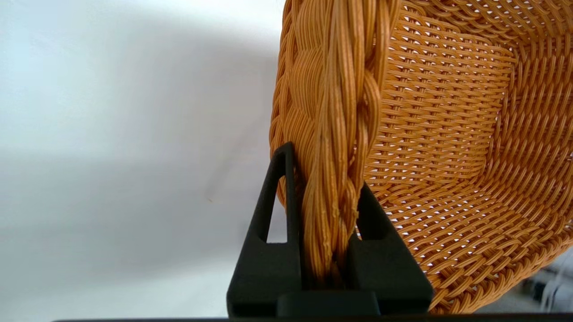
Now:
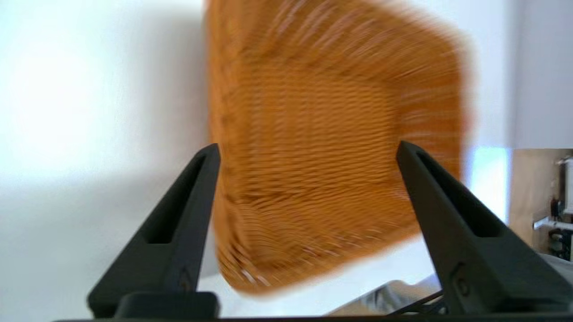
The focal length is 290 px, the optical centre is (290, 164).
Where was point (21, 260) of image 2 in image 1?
[98, 207]
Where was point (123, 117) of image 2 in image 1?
[192, 101]
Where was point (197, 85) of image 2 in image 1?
[255, 83]
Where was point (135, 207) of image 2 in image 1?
[188, 180]
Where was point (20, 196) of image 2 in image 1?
[105, 154]
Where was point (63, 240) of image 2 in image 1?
[130, 197]
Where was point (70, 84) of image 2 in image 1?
[157, 66]
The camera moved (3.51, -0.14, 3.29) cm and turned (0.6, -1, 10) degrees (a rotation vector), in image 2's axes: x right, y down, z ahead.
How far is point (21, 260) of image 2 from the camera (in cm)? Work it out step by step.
Same point in image 1: (98, 207)
Lens distortion: small
With the camera's turn undone = (98, 207) rotated by (-0.6, 1, -10) degrees = (115, 242)
Parallax in x = 115 - 21 = 94 px
Pixels from centre = 115 - 290 = -175 px
Depth = (focal length * move right - pixels from centre * move ahead) / parallax = (290 * 3.51 - (-175) * 3.29) / 94 = (1017.9 - (-575.75)) / 94 = 1593.65 / 94 = 17.0 cm
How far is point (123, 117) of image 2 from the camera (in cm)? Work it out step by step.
Same point in image 1: (192, 101)
Lens distortion: small
With the camera's turn undone = (192, 101) rotated by (-0.6, 1, -10) degrees = (189, 122)
Parallax in x = 189 - 123 = 66 px
Pixels from centre = 189 - 290 = -101 px
Depth = (focal length * move right - pixels from centre * move ahead) / parallax = (290 * 3.51 - (-101) * 3.29) / 66 = (1017.9 - (-332.29)) / 66 = 1350.19 / 66 = 20.5 cm
